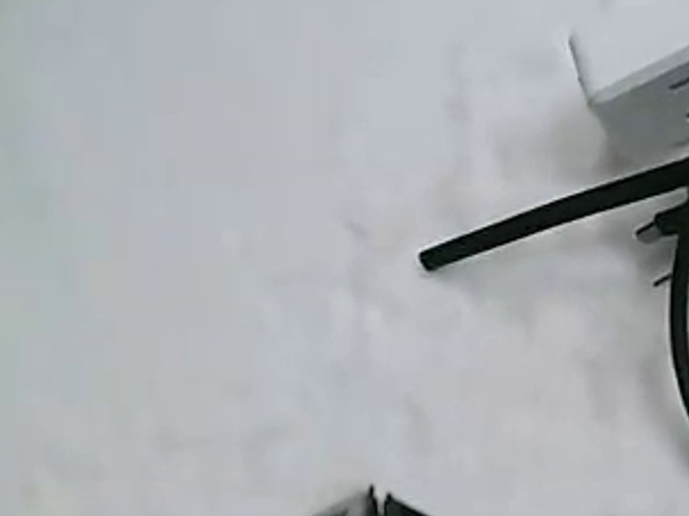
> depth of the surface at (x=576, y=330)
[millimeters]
Somewhere near 225mm.
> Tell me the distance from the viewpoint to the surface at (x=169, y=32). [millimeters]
About 368mm.
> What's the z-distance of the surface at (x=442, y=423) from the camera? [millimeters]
Estimated at 241mm.
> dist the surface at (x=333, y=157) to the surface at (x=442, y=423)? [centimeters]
Estimated: 9.0cm.
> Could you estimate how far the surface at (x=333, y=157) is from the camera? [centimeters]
Estimated at 29.4cm.
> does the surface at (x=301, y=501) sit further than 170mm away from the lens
Yes.
